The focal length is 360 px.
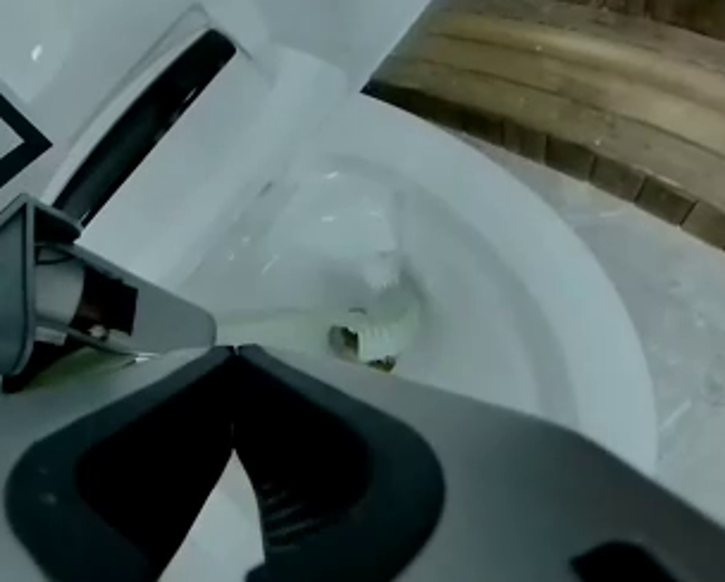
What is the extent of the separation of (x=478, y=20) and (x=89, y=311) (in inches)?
35.79

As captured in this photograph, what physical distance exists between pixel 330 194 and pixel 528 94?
0.466m

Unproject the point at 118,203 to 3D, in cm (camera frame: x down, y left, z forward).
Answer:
(-7.0, 21.9, 26.9)

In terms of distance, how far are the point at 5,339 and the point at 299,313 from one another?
1.343ft

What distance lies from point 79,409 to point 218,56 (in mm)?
332

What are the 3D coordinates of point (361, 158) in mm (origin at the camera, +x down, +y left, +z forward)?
(-119, -3, 321)

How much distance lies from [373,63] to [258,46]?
1.764 feet

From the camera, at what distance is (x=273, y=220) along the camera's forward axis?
1.415ft

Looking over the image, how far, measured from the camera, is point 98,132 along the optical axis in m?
0.248

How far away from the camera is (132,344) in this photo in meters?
0.135

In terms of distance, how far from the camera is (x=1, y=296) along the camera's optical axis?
8.0 centimetres

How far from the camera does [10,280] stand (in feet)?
0.269

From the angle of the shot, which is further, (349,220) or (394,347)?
(394,347)

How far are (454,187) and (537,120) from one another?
1.465 ft

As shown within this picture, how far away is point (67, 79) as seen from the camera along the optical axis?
0.605 feet

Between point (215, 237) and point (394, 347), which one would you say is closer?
point (215, 237)

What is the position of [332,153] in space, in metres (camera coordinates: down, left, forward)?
(-0.131, 0.024, 0.335)

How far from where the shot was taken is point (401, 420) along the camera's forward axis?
8.2cm

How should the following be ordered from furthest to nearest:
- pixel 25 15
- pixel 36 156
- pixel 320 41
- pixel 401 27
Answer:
pixel 401 27, pixel 320 41, pixel 25 15, pixel 36 156

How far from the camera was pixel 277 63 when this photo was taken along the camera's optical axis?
0.316m

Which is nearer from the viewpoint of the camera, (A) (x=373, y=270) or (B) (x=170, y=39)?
(B) (x=170, y=39)

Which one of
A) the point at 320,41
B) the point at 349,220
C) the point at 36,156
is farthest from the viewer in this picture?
the point at 320,41

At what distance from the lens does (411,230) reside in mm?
396
